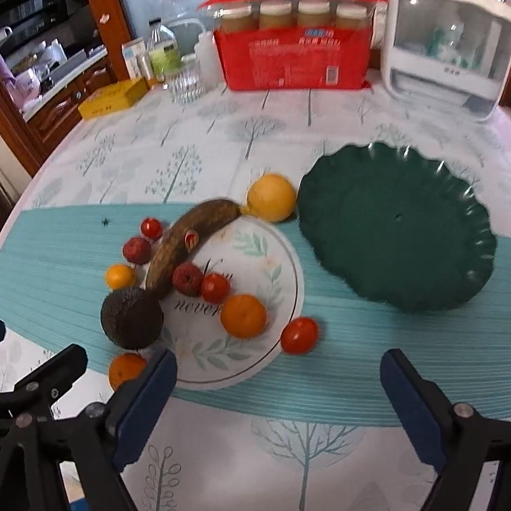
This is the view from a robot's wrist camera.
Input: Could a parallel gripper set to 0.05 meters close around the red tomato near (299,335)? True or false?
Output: True
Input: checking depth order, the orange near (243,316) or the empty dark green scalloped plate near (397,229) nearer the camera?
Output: The orange
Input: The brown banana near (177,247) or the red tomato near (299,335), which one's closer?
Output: The red tomato
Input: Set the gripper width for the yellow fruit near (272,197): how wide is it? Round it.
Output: 0.05 meters
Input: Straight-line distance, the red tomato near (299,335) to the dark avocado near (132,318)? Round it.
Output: 0.15 meters
